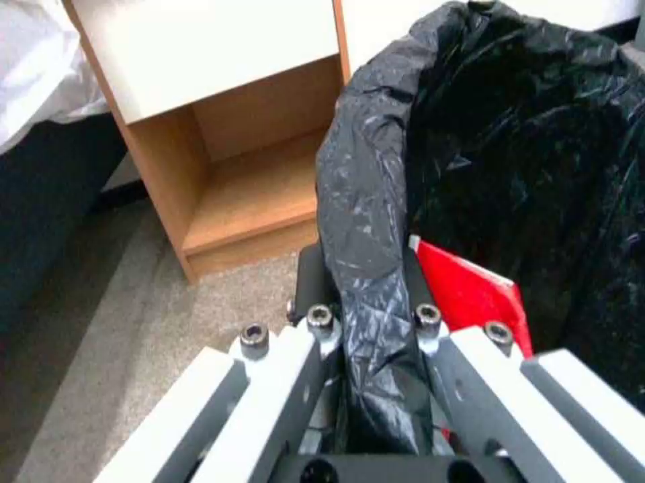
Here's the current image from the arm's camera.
What is the depth value of the black bag seen at (511, 135)?
18.5 centimetres.
distance from camera to the surface at (525, 249)?
21.4 centimetres.
Is the surface at (436, 72) in excess of 10 centimetres from the lens? True or false?
True.
